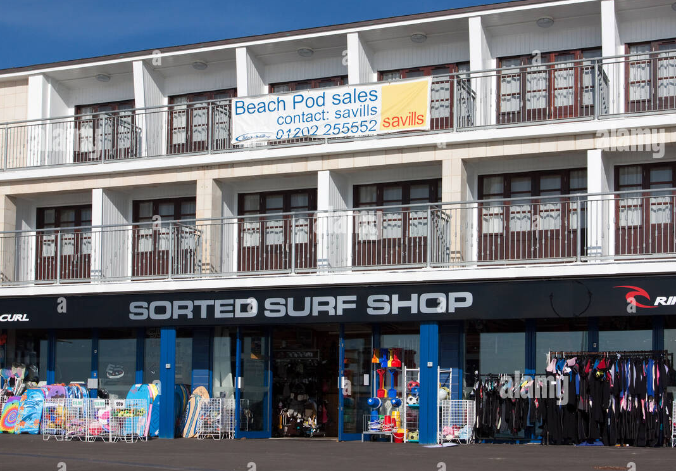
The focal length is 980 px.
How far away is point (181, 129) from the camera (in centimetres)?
2387

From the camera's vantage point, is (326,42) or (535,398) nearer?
(535,398)

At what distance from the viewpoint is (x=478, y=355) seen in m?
19.7

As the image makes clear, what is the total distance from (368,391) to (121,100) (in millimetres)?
10145

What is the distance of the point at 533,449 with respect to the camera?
17.3m

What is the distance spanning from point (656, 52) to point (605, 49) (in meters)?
1.92

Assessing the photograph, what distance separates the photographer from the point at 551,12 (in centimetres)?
2064

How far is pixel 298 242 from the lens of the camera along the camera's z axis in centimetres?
2206

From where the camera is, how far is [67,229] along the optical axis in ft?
73.7

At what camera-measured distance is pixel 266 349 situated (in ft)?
70.5

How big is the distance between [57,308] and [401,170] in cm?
840

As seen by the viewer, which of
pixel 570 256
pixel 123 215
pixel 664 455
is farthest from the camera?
pixel 123 215

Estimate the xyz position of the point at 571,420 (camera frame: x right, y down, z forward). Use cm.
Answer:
(438, 347, 1827)

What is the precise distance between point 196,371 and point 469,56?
30.4 ft

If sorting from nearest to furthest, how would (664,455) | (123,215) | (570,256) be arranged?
1. (664,455)
2. (570,256)
3. (123,215)

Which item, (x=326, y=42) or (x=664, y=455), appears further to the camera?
(x=326, y=42)

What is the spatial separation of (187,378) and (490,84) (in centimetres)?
934

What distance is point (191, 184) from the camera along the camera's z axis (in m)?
23.5

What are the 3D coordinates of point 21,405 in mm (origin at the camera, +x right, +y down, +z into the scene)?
(-7316, 3926, 22630)

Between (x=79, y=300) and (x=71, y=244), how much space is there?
2.53m

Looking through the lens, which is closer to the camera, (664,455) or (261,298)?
(664,455)

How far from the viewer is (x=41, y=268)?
956 inches

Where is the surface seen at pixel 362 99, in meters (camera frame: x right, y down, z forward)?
(0.52, -2.88, 20.88)
